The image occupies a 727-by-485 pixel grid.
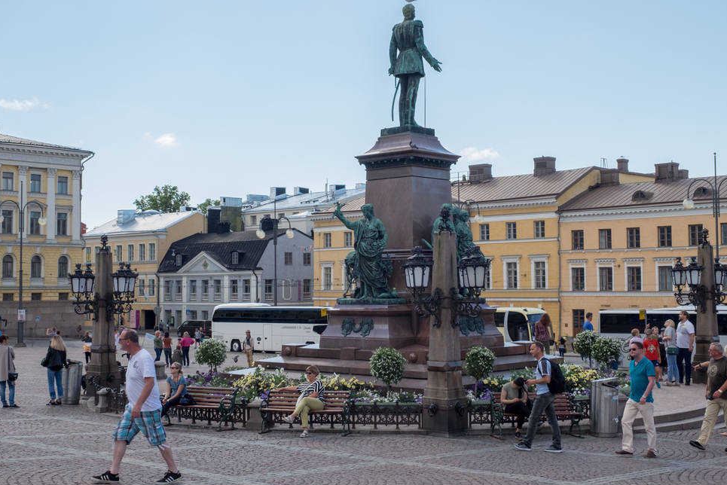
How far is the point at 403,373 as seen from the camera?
57.4 feet

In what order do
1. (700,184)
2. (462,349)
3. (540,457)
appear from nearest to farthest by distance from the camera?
1. (540,457)
2. (462,349)
3. (700,184)

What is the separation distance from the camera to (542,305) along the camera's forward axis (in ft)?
208

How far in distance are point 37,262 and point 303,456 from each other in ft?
212

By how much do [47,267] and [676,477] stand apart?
67.7 metres

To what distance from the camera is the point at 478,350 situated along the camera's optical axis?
53.5ft

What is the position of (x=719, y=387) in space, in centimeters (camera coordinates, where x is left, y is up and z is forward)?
(-524, -213, 1390)

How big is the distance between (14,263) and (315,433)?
62.1 meters

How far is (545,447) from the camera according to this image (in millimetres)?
14385

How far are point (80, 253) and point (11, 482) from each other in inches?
2625

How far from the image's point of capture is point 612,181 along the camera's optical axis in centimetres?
6580

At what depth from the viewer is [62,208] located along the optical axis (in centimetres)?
7512

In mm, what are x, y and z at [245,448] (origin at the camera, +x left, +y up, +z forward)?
(1761, -3088, 14232)

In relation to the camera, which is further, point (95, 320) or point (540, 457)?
point (95, 320)

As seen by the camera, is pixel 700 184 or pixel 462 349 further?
pixel 700 184

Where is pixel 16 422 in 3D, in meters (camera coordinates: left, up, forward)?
(6.45, -3.33, 17.65)

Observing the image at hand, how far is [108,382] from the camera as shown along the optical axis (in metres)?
21.7

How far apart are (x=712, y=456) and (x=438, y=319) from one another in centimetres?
465

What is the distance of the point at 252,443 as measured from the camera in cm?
1474

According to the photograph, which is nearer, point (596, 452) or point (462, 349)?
point (596, 452)

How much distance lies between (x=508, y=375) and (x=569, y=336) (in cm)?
4329

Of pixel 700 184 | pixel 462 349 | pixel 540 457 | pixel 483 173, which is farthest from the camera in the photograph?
pixel 483 173

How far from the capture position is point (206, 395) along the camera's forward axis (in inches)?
668
